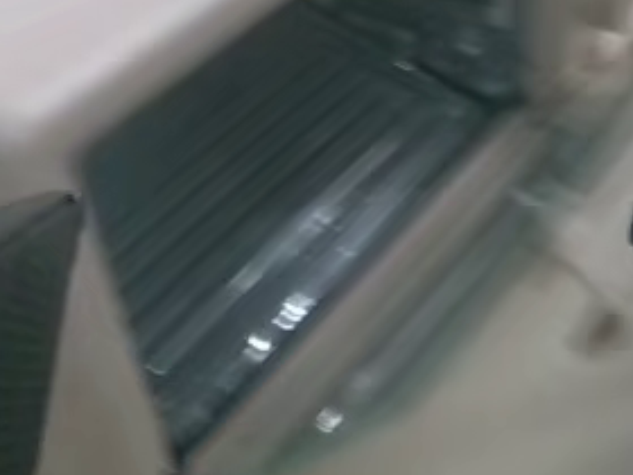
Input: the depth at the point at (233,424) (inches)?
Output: 11.0
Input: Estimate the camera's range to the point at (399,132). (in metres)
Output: 0.387
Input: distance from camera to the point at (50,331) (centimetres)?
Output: 9.0
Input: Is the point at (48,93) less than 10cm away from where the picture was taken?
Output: No.
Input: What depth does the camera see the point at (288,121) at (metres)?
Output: 0.397
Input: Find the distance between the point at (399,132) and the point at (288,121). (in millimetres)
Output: 50
